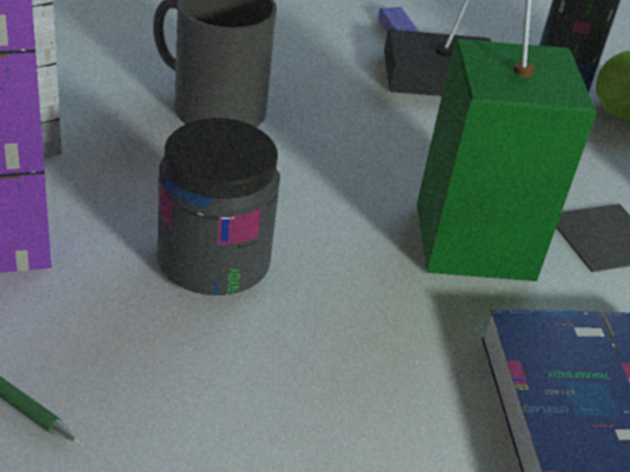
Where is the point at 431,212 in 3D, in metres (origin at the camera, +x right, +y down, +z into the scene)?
(0.089, -0.018, 0.763)

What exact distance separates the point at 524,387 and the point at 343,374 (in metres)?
0.119

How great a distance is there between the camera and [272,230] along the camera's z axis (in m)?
0.711

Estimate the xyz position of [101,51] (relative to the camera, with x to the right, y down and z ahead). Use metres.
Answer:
(-0.209, -0.182, 0.960)

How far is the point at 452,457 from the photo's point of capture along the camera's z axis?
63.4 cm

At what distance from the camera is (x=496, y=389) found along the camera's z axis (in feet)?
2.241

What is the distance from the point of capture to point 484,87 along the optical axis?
677 millimetres

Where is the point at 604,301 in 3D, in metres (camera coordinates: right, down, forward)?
(0.219, 0.050, 0.764)

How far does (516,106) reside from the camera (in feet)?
2.187

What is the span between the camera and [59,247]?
29.07 inches

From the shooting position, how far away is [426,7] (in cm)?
110.5

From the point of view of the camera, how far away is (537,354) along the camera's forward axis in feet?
2.201

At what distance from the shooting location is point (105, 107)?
0.887 metres
